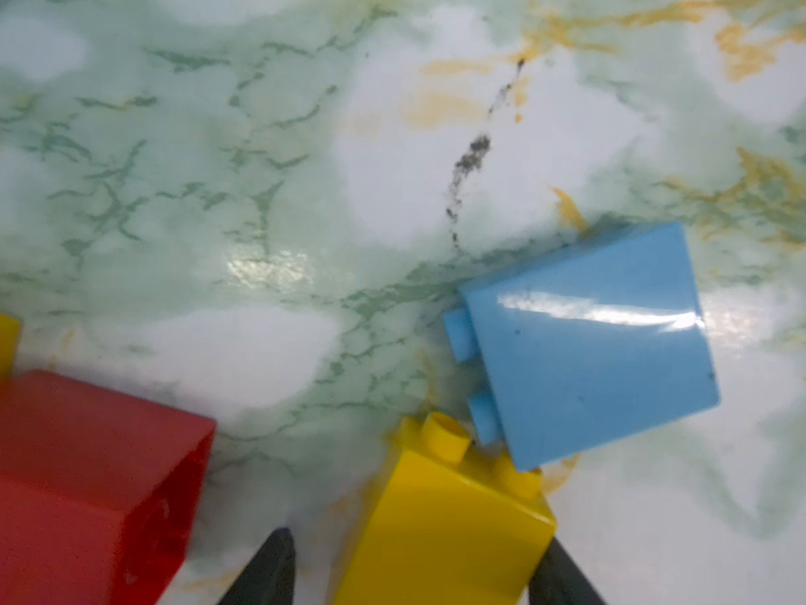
- Which way does the red brick @ [14, 525] slide in the picture if it's pulled away from the small yellow brick @ [432, 568], left or right? Return JSON.
- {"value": "left"}
- Suppose the small yellow brick @ [432, 568] is dragged straight away from the red brick @ [14, 525]. Which way does it move in the camera's view, left or right? Return JSON.
- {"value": "right"}
- To find the pale blue brick @ [585, 346] in a copy of this photo rotated 180 degrees, should you look on the left or right? Return JSON.
- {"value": "left"}
